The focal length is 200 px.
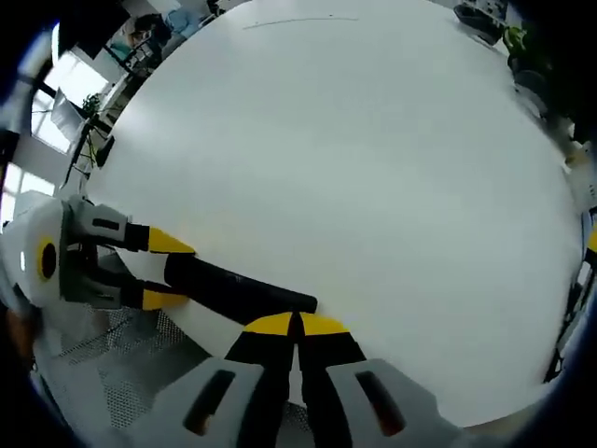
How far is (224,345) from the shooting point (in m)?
0.14

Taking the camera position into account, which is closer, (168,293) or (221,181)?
(168,293)

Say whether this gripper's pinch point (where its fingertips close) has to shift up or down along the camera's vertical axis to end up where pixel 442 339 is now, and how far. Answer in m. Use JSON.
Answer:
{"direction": "down", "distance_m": 0.033}

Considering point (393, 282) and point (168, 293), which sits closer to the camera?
point (393, 282)

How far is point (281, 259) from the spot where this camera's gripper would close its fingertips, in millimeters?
41

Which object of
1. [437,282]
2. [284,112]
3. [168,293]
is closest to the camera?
[437,282]

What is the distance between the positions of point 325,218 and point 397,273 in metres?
0.07

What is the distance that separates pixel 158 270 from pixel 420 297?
25.5cm

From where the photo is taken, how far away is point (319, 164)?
0.511ft

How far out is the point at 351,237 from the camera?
0.14m

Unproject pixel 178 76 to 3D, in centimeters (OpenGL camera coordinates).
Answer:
(-28.4, 35.6, -30.7)

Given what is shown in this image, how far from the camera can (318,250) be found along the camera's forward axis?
0.463 ft

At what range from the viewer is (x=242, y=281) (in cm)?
14.5

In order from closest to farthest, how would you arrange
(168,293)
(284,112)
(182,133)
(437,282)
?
(437,282) → (168,293) → (284,112) → (182,133)

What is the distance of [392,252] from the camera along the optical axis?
0.416 ft

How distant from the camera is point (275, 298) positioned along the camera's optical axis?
0.439ft

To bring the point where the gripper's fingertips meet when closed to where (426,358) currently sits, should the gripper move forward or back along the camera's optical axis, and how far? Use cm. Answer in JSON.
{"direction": "back", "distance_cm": 2.9}

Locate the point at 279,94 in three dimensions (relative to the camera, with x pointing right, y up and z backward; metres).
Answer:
(-0.020, 0.146, -0.188)

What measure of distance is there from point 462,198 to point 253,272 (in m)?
0.18

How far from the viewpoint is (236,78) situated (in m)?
0.22

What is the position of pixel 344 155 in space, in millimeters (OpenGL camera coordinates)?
(39, 56, -152)

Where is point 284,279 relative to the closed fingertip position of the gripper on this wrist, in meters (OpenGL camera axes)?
(-0.021, 0.014, -0.015)

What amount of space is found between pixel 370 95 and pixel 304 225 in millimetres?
149

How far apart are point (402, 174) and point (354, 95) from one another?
0.10 metres

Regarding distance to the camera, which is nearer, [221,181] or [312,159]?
[312,159]

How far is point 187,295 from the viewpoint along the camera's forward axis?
154mm

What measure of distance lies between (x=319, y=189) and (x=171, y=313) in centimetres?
19.7
